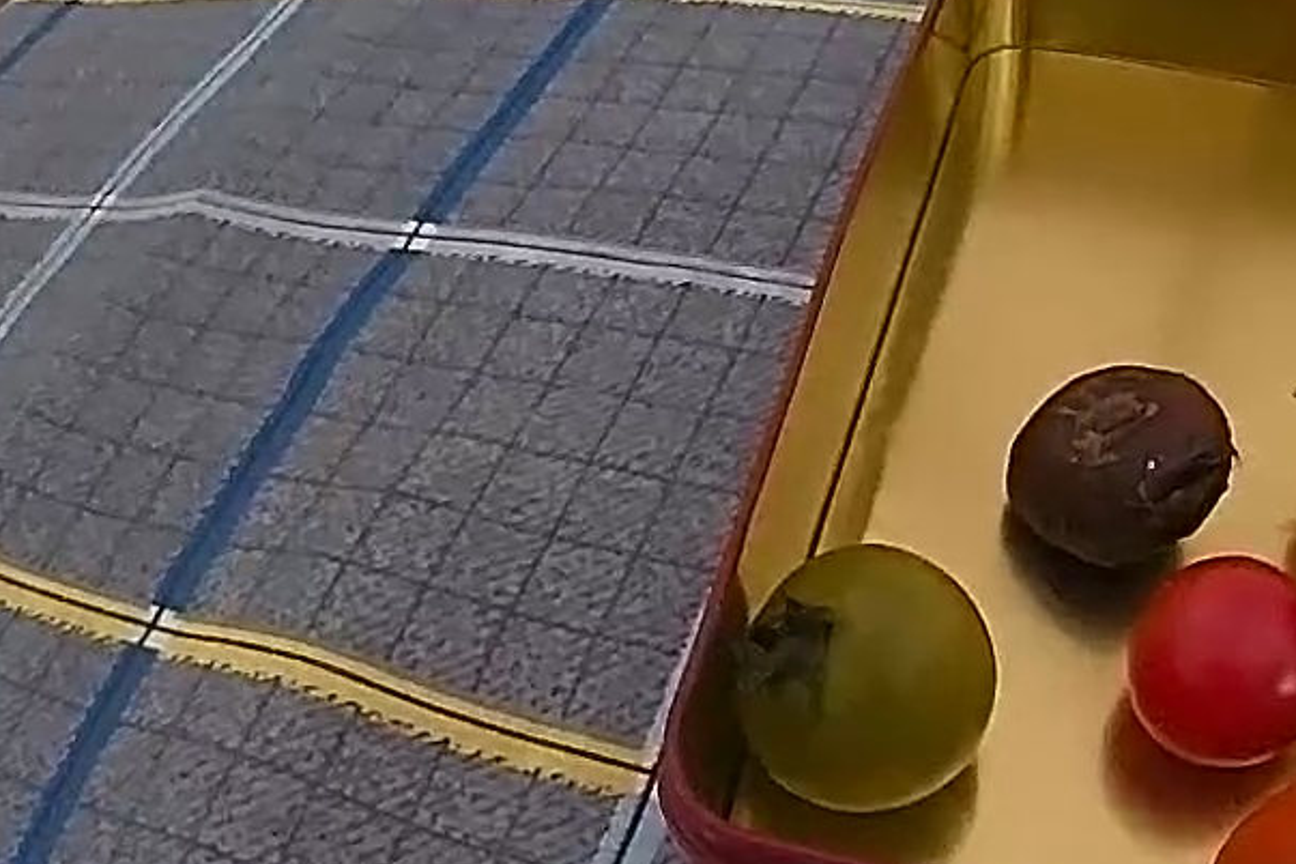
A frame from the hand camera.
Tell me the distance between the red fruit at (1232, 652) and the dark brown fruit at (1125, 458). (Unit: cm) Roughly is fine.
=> 4
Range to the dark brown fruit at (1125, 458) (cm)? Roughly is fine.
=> 20
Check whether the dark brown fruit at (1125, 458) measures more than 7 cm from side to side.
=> no
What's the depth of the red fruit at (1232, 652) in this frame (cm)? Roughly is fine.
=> 18
